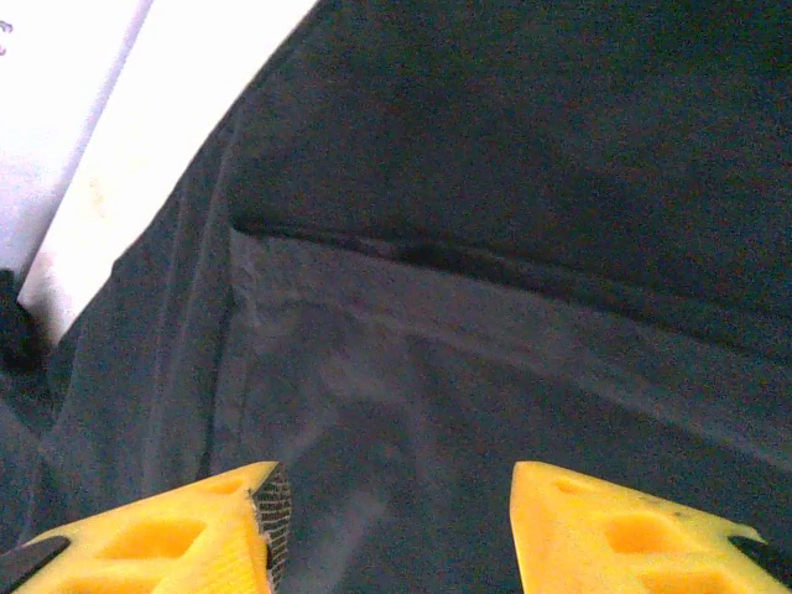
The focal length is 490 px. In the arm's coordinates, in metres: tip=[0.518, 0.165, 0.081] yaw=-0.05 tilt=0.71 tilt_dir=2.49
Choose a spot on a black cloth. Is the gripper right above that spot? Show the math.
Black cloth: at (477, 240)
Spot straight below the gripper: (525, 403)
Gap right in the image ≈ -0.016 m
Gap up in the image ≈ 0.050 m
Image right, in the arm's axes = (cos(yaw), sin(yaw)) = (cos(-0.05), sin(-0.05)) = (0.999, -0.050)
Image up, in the arm's axes = (-sin(yaw), cos(yaw)) = (0.050, 0.999)
Move = gap right × image right + gap up × image up = -0.016 × (0.999, -0.050) + 0.050 × (0.050, 0.999) = (-0.013, 0.051) m
Target = tip + move = (0.518, 0.165) + (-0.013, 0.051) = (0.505, 0.216) m
Distance to move = √((-0.013)² + 0.051²) = 0.053 m
Lined up (within 0.02 m)? 0.053 ≥ 0.02, so no
